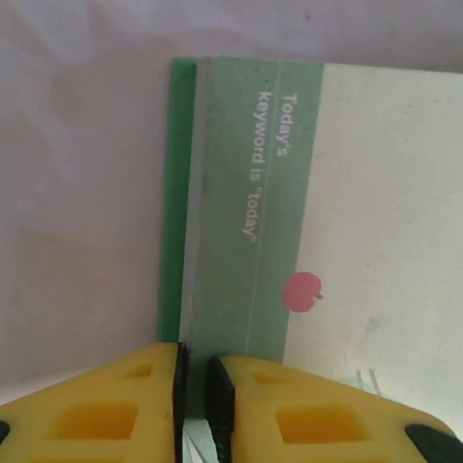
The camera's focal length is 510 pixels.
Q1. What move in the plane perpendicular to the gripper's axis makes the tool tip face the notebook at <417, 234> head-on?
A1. Needs 3.5 centimeters right and 2.7 centimeters up to point at the notebook at <417, 234>.

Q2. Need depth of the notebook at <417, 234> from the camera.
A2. Close to 8.5 centimeters.

